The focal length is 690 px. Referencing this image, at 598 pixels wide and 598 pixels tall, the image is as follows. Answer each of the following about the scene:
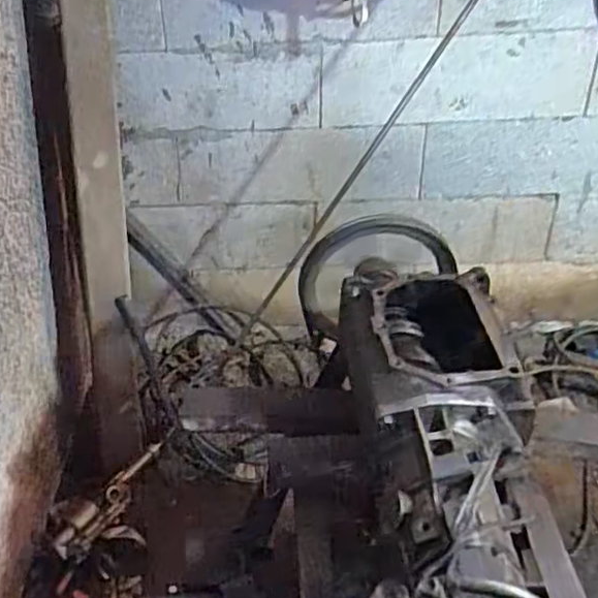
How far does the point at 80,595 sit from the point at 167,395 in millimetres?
536

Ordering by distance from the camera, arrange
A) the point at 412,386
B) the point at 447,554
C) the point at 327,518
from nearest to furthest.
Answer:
the point at 447,554 < the point at 412,386 < the point at 327,518

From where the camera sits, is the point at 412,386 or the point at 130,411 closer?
the point at 412,386

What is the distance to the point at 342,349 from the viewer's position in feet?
3.482

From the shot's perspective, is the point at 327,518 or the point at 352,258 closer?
the point at 327,518

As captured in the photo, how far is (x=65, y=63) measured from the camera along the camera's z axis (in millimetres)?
1401

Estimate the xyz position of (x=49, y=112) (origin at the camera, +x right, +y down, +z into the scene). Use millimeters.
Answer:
(-533, -399, 1410)

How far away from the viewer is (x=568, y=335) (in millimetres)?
1916

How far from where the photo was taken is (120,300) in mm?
1560

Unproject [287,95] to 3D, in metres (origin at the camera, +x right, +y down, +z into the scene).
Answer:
(-0.028, -0.459, 1.547)

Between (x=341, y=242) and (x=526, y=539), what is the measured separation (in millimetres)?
445

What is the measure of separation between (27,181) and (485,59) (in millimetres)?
999

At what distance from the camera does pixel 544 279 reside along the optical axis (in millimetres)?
1880

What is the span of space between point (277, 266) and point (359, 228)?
817 mm

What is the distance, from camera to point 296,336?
6.438ft

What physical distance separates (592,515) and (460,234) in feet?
2.274

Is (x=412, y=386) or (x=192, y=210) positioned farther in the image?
(x=192, y=210)

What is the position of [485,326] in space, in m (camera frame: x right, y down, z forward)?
(0.218, 0.032, 0.851)

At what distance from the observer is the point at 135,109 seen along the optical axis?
1.601 m

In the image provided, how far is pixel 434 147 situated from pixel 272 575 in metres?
0.983

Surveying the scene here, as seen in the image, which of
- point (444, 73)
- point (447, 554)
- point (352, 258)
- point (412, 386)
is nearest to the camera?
point (447, 554)

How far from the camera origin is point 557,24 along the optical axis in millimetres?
1459

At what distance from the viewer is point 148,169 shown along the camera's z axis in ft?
5.383
